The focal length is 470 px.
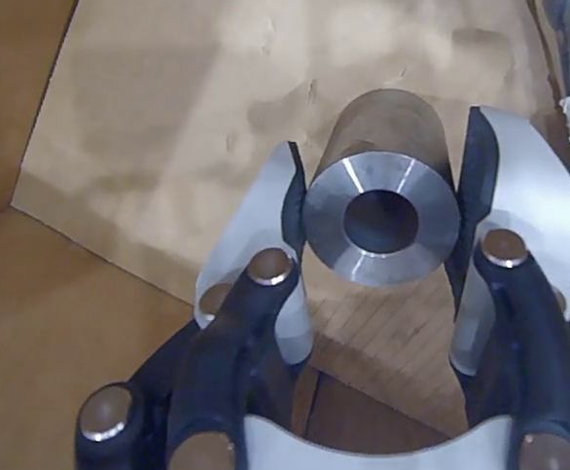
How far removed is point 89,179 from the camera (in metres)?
0.20

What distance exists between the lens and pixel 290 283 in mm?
92

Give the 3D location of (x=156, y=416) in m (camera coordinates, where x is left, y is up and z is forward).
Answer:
(0.019, -0.028, 0.087)

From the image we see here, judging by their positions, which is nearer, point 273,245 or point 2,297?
point 273,245

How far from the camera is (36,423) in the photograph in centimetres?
17.3

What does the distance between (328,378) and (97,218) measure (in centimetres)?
11.5

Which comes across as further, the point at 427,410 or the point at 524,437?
the point at 427,410

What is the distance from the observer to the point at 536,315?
2.91 inches

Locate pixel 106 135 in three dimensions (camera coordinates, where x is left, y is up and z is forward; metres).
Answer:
(0.063, 0.034, 0.182)

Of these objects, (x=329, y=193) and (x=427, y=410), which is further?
(x=427, y=410)

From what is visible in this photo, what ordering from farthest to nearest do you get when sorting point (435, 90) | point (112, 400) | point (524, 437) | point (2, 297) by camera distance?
point (2, 297) > point (435, 90) > point (112, 400) > point (524, 437)

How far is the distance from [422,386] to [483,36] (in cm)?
15.3

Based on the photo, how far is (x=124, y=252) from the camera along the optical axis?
0.21 metres

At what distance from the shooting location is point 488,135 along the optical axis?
9.6 cm

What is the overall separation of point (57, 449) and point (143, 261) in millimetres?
66

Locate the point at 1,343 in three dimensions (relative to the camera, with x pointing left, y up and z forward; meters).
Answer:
(0.088, -0.033, 0.182)

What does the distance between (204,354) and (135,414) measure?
0.01m

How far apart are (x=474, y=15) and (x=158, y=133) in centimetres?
11.5

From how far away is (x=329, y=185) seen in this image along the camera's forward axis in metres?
0.10

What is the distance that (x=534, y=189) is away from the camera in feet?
0.29

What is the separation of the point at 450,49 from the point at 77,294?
161mm

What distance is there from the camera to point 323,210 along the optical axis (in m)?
0.10

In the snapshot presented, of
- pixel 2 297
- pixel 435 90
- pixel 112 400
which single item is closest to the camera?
pixel 112 400
